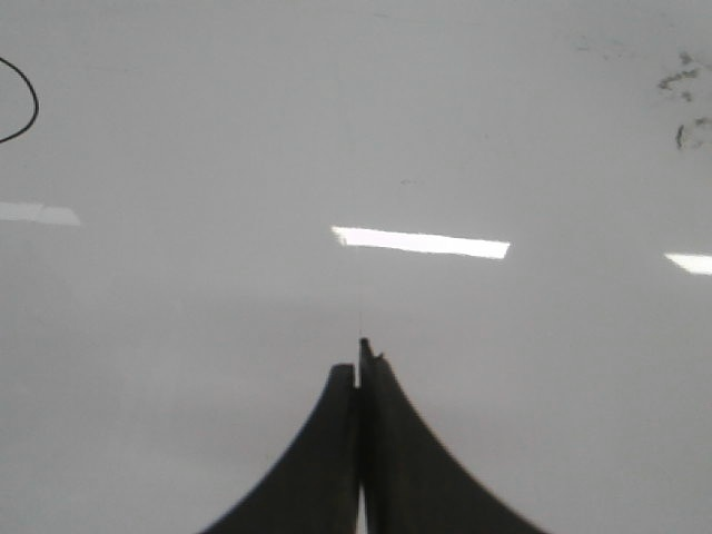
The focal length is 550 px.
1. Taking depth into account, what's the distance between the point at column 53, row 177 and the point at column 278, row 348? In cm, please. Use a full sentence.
The Euclidean distance from the point at column 53, row 177 to the point at column 278, row 348 measures 16.9 cm.
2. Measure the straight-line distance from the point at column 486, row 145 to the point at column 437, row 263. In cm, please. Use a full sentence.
The point at column 437, row 263 lies at a distance from the point at column 486, row 145 of about 7.6 cm.
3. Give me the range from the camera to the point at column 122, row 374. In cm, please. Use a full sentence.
Relative to the camera, the point at column 122, row 374 sits at a depth of 32.4 cm.
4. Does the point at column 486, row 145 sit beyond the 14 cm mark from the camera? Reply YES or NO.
YES
